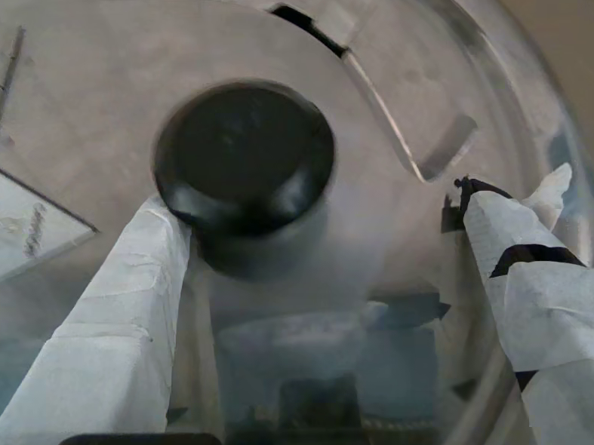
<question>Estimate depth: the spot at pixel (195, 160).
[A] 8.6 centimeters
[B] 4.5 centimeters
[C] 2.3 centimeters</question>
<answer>A</answer>
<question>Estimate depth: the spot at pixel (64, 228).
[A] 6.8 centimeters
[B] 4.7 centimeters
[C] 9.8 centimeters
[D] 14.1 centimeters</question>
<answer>D</answer>
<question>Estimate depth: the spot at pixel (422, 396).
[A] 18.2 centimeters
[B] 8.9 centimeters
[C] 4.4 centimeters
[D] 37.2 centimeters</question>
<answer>B</answer>
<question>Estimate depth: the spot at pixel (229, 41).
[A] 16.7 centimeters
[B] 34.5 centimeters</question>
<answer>A</answer>
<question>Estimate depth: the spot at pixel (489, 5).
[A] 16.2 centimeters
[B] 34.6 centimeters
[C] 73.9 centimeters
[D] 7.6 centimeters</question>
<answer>A</answer>
